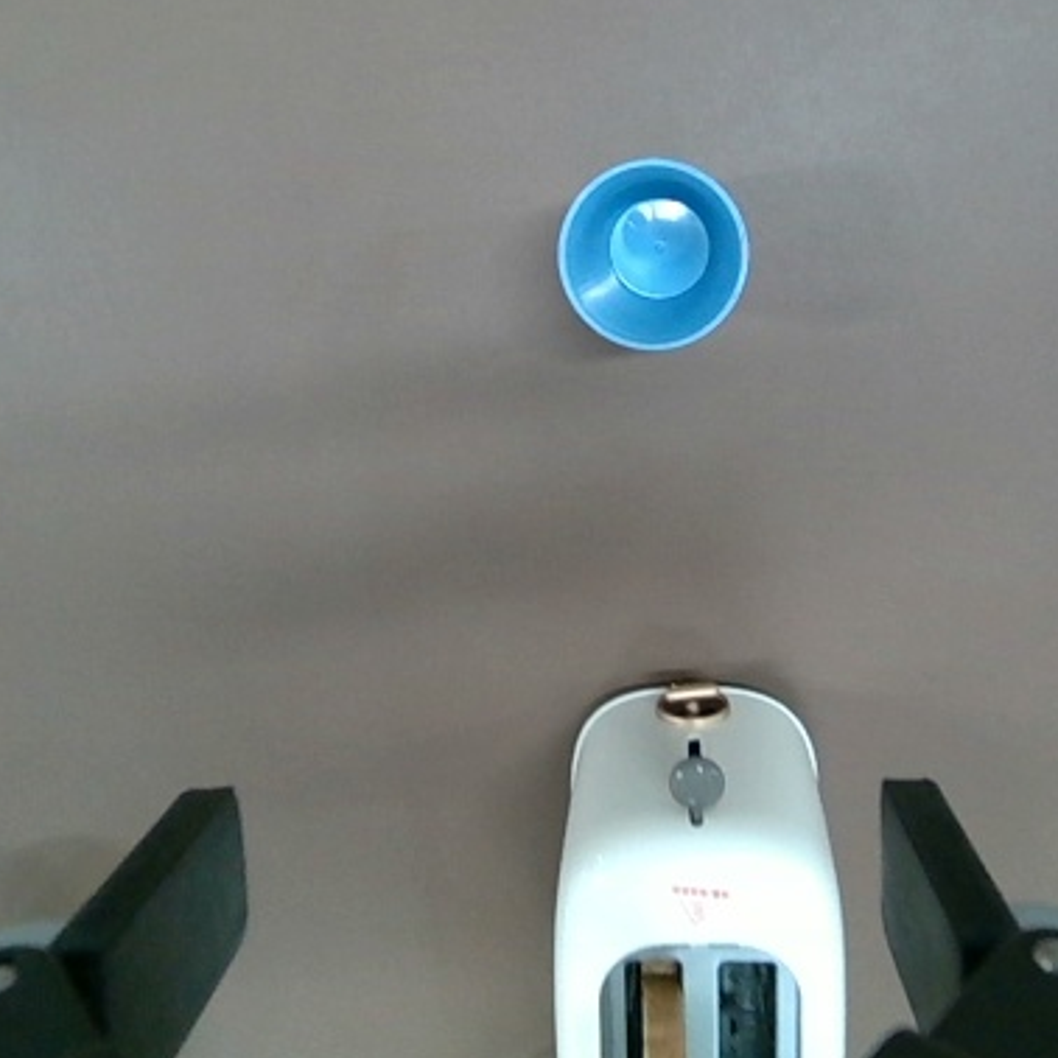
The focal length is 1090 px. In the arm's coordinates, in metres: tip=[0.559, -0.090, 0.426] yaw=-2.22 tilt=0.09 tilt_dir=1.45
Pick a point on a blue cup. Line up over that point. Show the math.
Blue cup: at (656, 247)
Where the gripper would land: (670, 386)
Gap right in the picture ≈ -0.006 m
Gap up in the picture ≈ 0.076 m
Picture right, in the arm's axes = (cos(yaw), sin(yaw)) = (cos(-2.22), sin(-2.22)) = (-0.605, -0.797)
Picture up, in the arm's axes = (-sin(yaw), cos(yaw)) = (0.797, -0.605)
Move = gap right * picture right + gap up * picture up = -0.006 * (-0.605, -0.797) + 0.076 * (0.797, -0.605) = (0.064, -0.041) m
Goal = tip + move = (0.559, -0.090) + (0.064, -0.041) = (0.623, -0.131) m
Distance to move = sqrt(0.064^2 + (-0.041)^2) = 0.076 m
Lined up before moving (within 0.02 m)? 0.076 >= 0.02, so no
